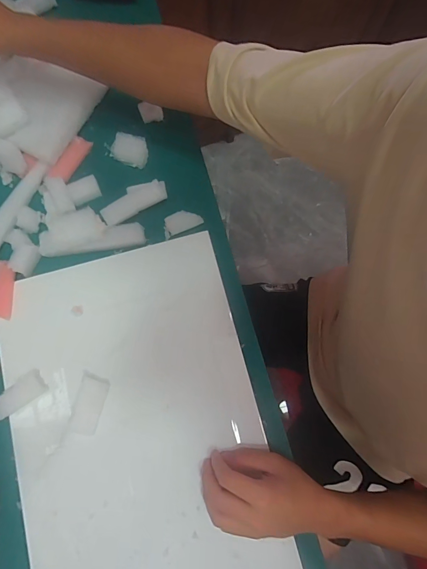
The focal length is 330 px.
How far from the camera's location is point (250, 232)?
124.7 centimetres

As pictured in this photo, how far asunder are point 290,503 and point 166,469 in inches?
5.77

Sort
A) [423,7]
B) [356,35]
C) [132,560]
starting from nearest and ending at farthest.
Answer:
[132,560] → [423,7] → [356,35]

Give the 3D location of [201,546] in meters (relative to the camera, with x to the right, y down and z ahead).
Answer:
(-0.014, 0.300, 0.376)

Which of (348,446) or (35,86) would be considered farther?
(348,446)

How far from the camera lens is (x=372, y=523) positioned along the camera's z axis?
35.2cm

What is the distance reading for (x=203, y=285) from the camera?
444mm

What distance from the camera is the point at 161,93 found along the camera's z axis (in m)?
0.38

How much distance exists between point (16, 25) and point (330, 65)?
0.35 m

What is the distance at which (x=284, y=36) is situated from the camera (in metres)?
1.00

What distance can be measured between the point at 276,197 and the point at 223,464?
41.56 inches

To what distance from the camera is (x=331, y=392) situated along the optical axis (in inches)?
21.21

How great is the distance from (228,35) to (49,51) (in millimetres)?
786

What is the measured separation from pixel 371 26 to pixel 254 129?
99.1cm

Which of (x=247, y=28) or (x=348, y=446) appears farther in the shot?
(x=247, y=28)

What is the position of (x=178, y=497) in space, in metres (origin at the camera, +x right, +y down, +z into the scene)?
(-0.041, 0.252, 0.390)

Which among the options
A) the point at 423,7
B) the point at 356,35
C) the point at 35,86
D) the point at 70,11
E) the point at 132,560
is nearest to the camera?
the point at 132,560

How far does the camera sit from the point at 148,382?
1.371ft

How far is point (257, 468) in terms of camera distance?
0.36 meters

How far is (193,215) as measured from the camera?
45.3 cm

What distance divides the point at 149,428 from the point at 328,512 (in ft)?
0.71

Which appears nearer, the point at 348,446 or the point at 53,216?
the point at 53,216

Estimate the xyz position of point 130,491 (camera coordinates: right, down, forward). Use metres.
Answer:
(-0.098, 0.244, 0.390)
